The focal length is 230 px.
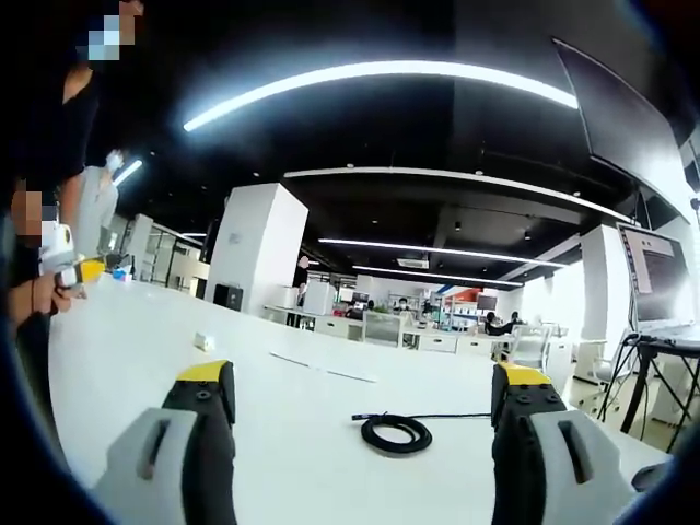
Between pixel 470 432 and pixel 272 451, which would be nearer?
pixel 272 451

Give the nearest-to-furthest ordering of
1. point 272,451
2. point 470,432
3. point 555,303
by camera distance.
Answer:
point 272,451 < point 470,432 < point 555,303

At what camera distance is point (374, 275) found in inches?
225.25

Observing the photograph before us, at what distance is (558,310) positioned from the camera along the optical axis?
437.8cm

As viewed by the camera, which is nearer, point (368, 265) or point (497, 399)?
point (497, 399)

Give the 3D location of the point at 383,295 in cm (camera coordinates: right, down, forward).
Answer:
(48.9, 67.9, 556.1)

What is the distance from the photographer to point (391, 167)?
2.726 metres

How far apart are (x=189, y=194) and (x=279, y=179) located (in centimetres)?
248.5

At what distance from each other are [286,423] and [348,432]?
82 mm

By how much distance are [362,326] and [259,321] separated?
4.532 feet

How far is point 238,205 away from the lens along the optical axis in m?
3.287

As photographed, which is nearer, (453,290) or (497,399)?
(497,399)

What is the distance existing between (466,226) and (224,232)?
4391 mm

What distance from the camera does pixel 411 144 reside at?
2573mm

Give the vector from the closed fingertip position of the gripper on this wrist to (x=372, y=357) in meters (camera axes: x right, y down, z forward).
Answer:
(0.022, 0.267, 0.663)

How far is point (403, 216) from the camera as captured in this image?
4302 mm

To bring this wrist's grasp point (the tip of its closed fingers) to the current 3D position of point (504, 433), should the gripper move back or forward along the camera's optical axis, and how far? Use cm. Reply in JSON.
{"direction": "back", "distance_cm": 6.8}

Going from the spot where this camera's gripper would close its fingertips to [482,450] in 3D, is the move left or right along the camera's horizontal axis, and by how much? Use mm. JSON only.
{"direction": "right", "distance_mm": 141}

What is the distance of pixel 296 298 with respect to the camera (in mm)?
2886

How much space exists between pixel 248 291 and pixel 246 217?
117.1 centimetres

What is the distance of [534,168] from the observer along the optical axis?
89.73 inches

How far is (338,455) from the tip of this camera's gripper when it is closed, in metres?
0.165

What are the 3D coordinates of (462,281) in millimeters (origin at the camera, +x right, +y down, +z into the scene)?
(2540, 356, 5568)

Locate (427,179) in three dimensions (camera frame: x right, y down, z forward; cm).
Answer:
(90.5, -124.5, 302.7)

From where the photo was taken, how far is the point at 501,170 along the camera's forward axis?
254.3 cm

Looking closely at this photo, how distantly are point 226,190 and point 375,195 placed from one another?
9.335ft

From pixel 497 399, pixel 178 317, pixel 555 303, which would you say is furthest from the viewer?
pixel 555 303
